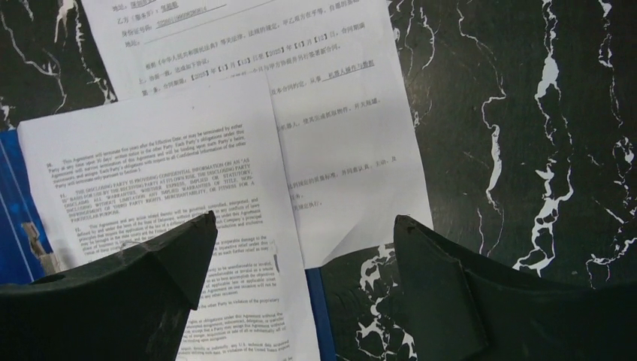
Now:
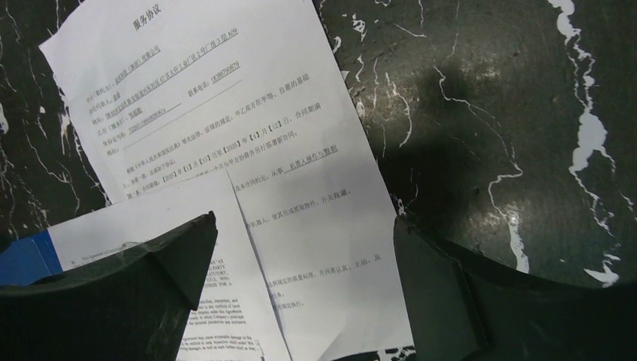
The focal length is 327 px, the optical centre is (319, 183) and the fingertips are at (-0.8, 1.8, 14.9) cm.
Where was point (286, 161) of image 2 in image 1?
[326, 70]
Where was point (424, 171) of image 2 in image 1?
[438, 90]
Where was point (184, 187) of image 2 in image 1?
[216, 87]
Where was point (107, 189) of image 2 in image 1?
[115, 84]
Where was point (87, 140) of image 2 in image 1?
[100, 27]
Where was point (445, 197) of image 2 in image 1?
[449, 112]
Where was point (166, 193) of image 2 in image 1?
[193, 92]
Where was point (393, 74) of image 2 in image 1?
[426, 9]
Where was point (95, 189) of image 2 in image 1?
[93, 85]
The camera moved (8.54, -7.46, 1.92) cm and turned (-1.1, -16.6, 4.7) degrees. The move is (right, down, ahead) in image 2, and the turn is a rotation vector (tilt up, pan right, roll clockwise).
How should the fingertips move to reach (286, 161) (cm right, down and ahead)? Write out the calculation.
In image 1: (326, 70)
Lens distortion: small
With the camera's turn undone = (326, 70) rotated by (1.1, 16.6, -4.7) degrees = (414, 53)
Disparity in x = 414 - 286 = 128 px
Pixels from centre = 414 - 319 = 95 px
Depth = (focal length * move right - pixels from centre * move ahead) / disparity = (327 * 8.54 - 95 * 1.92) / 128 = (2792.58 - 182.4) / 128 = 2610.18 / 128 = 20.4 cm
Right of the camera = (x - centre x) * depth / focal length = (286 - 319) * 20.4 / 327 = -2.1 cm
Down from the camera = (y - centre y) * depth / focal length = (161 - 183) * 20.4 / 327 = -1.4 cm
From the fingertips = (right, down, depth) - fingertips = (-2.1, -1.4, 20.4) - (-0.8, 1.8, 14.9) = (-1.3, -3.2, 5.5) cm
Would closing now pinch that exact spot? no
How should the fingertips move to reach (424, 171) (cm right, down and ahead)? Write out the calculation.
In image 1: (438, 90)
Lens distortion: small
With the camera's turn undone = (438, 90) rotated by (1.1, 16.6, -4.7) degrees = (552, 52)
Disparity in x = 552 - 424 = 128 px
Pixels from centre = 552 - 319 = 233 px
Depth = (focal length * move right - pixels from centre * move ahead) / disparity = (327 * 8.54 - 233 * 1.92) / 128 = (2792.58 - 447.36) / 128 = 2345.22 / 128 = 18.3 cm
Right of the camera = (x - centre x) * depth / focal length = (424 - 319) * 18.3 / 327 = 5.9 cm
Down from the camera = (y - centre y) * depth / focal length = (171 - 183) * 18.3 / 327 = -0.7 cm
From the fingertips = (right, down, depth) - fingertips = (5.9, -0.7, 18.3) - (-0.8, 1.8, 14.9) = (6.7, -2.5, 3.4) cm
Would closing now pinch that exact spot? no
